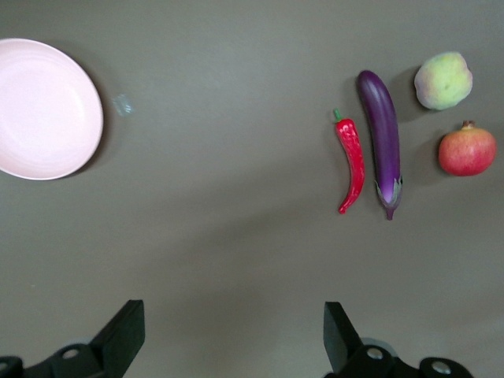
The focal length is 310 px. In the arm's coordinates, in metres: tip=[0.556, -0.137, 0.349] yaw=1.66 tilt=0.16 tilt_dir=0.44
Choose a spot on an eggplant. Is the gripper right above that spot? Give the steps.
Eggplant: pixel (373, 94)
Where the gripper would land: (235, 179)
Error right in the picture ≈ 0.212 m
Error up in the picture ≈ 0.131 m
Picture right, in the arm's axes = (cos(yaw), sin(yaw)) = (cos(1.66), sin(1.66)) = (-0.089, 0.996)
Picture up, in the arm's axes = (-sin(yaw), cos(yaw)) = (-0.996, -0.089)
Move = error right × picture right + error up × picture up = 0.212 × (-0.089, 0.996) + 0.131 × (-0.996, -0.089) = (-0.149, 0.199) m
Goal = tip + move = (0.556, -0.137) + (-0.149, 0.199) = (0.407, 0.062) m
Length of the move = √((-0.149)² + 0.199²) = 0.249 m
Lined up (within 0.02 m)? 0.249 ≥ 0.02, so no
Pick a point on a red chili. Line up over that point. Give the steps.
Red chili: pixel (345, 127)
Where the gripper would land: (235, 179)
Error right in the picture ≈ 0.175 m
Error up in the picture ≈ 0.081 m
Picture right, in the arm's axes = (cos(yaw), sin(yaw)) = (cos(1.66), sin(1.66)) = (-0.089, 0.996)
Picture up, in the arm's axes = (-sin(yaw), cos(yaw)) = (-0.996, -0.089)
Move = error right × picture right + error up × picture up = 0.175 × (-0.089, 0.996) + 0.081 × (-0.996, -0.089) = (-0.096, 0.167) m
Goal = tip + move = (0.556, -0.137) + (-0.096, 0.167) = (0.460, 0.030) m
Length of the move = √((-0.096)² + 0.167²) = 0.193 m
Lined up to begin with (within 0.02 m)? 0.193 ≥ 0.02, so no
